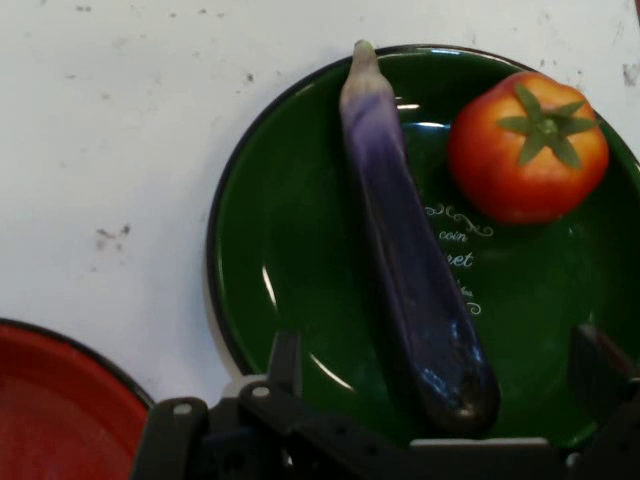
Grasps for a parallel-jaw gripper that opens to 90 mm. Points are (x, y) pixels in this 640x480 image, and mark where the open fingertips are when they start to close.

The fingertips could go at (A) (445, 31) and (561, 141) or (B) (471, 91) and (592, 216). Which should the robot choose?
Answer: B

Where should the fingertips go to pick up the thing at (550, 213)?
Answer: [[443, 112], [599, 206]]

